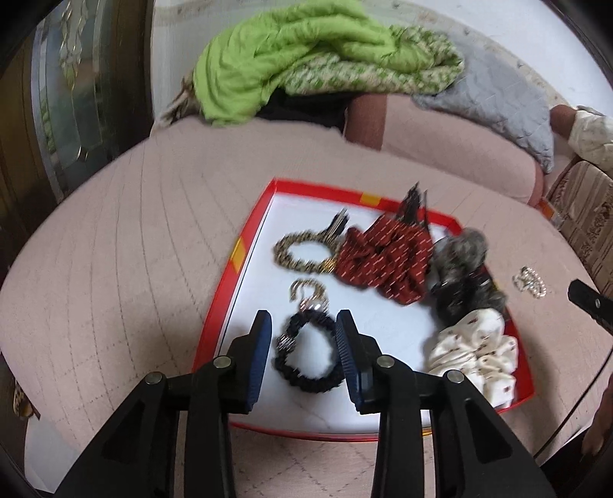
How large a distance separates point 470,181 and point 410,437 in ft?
2.553

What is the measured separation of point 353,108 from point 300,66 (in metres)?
0.205

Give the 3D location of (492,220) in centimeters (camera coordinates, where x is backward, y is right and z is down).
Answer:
(-38.2, 40.0, -7.7)

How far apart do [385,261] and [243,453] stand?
0.179m

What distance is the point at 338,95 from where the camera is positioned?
0.546 m

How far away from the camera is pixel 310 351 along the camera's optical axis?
153 mm

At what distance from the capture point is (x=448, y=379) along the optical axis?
0.204 ft

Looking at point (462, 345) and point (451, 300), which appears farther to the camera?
point (451, 300)

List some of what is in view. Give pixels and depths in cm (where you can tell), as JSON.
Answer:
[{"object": "red scrunchie", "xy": [383, 261], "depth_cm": 19.0}, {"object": "red-rimmed white tray", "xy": [245, 264], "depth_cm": 20.4}, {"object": "white scrunchie", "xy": [475, 352], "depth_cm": 14.1}, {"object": "black beaded bracelet", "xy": [306, 352]}, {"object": "gold bracelet", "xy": [302, 256]}, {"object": "grey furry scrunchie", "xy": [462, 272], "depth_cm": 16.8}]

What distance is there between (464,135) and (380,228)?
0.607 metres

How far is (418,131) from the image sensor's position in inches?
21.06

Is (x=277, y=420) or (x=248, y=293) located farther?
(x=248, y=293)

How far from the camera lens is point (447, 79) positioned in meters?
0.439

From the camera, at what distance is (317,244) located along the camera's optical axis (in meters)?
0.235

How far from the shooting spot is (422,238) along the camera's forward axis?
0.188 m

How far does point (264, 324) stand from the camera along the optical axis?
11.4 cm

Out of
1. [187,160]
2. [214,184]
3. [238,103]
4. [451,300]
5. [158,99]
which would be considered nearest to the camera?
[451,300]

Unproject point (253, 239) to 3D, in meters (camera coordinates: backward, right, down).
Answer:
(-0.225, -0.050, -0.017)
